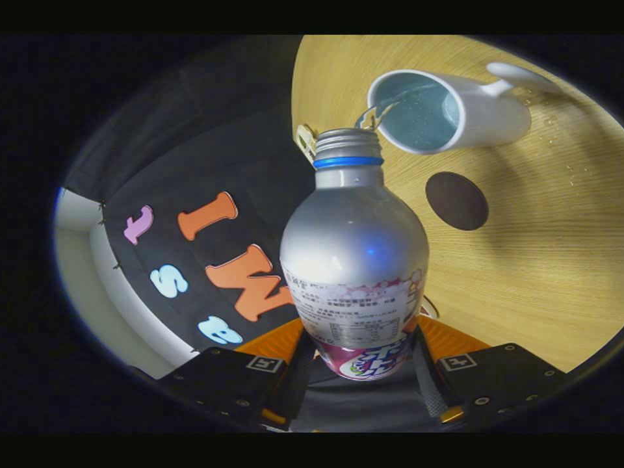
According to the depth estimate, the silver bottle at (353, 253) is 0.070 meters from the camera.
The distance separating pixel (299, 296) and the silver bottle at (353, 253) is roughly 0.037 meters.
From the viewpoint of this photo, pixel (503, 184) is 0.112 meters away.
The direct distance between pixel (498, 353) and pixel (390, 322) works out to 0.057 meters.
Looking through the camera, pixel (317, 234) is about 0.076 meters away.
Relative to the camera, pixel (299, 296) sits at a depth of 0.090 meters.
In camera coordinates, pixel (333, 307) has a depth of 0.079 meters.
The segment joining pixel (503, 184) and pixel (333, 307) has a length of 0.163 meters.
